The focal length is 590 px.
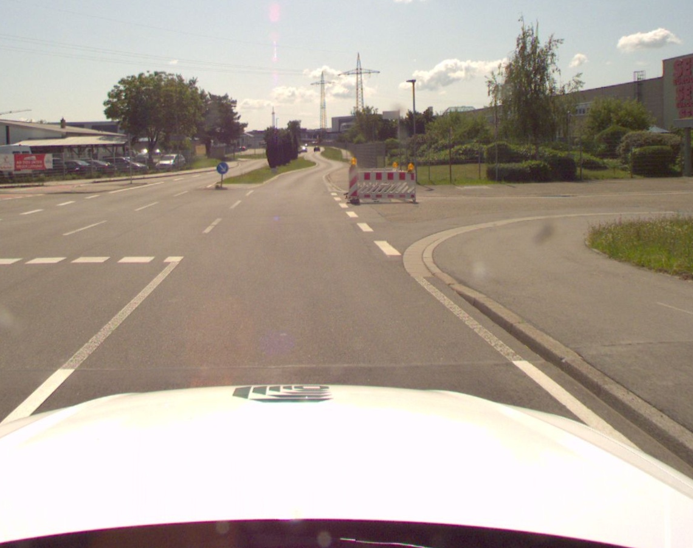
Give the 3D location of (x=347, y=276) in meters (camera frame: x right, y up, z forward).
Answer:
(-0.02, -0.01, 7.90)

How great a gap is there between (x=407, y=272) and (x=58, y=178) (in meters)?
37.0

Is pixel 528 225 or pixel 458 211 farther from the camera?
pixel 458 211

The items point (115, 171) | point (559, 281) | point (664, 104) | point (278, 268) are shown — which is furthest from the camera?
point (664, 104)

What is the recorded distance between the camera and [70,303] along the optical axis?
239 inches

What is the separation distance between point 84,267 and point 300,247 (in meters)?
3.71

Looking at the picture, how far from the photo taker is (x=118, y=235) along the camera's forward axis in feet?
38.2

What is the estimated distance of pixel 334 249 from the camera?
33.6 ft

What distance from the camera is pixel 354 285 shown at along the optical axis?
24.2 feet

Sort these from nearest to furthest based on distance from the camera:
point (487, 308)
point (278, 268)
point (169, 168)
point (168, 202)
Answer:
1. point (487, 308)
2. point (278, 268)
3. point (168, 202)
4. point (169, 168)

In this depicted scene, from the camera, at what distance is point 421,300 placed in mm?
6691

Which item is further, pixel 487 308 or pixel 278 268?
pixel 278 268

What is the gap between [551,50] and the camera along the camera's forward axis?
31336 millimetres

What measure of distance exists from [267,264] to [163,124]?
6314 cm

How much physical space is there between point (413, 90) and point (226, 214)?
16.2m

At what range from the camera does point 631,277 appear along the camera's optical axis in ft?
24.1

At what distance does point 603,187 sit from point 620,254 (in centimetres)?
1779

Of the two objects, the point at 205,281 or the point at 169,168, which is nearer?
the point at 205,281

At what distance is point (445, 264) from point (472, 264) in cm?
36

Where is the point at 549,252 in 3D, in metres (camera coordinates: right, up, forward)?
(2.98, 0.37, 9.39)

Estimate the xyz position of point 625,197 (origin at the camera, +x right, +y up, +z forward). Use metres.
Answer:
(8.97, 2.57, 20.43)

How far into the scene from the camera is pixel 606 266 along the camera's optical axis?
8.08 metres

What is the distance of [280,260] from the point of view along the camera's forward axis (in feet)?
29.8
